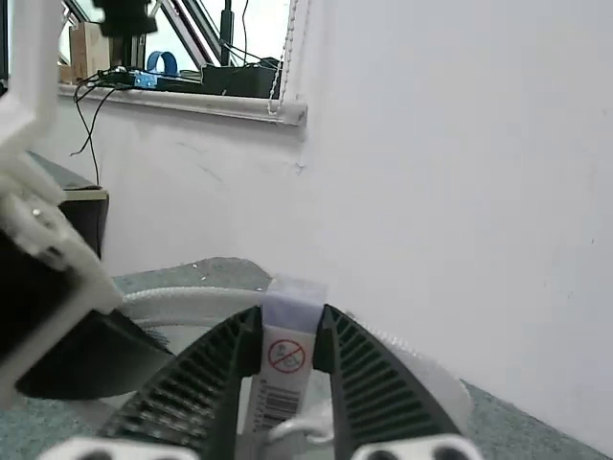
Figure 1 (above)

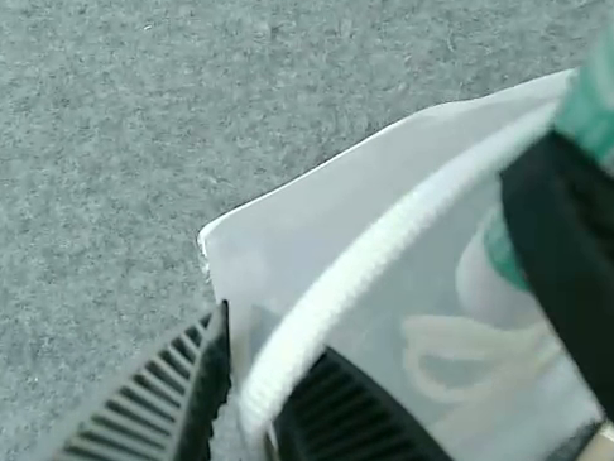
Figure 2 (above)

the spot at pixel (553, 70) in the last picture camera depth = 30.4 cm
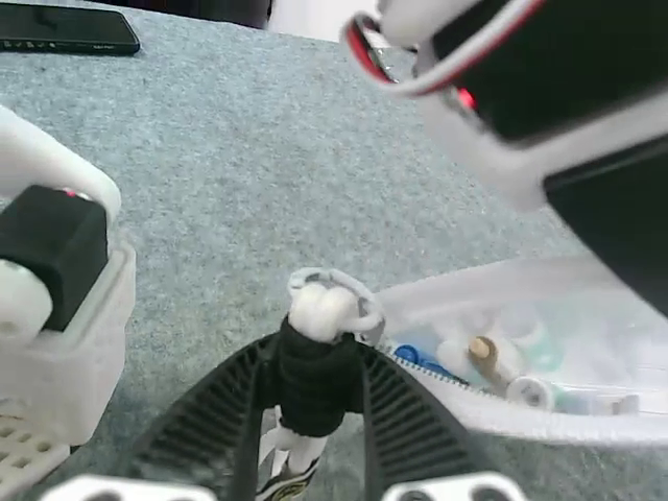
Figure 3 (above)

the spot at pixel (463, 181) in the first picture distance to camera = 45.7 cm
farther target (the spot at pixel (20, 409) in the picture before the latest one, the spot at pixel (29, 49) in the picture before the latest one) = The spot at pixel (29, 49) in the picture before the latest one
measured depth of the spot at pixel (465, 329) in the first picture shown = 46.4 cm
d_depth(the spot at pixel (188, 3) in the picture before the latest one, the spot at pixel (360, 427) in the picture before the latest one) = 25.2 cm
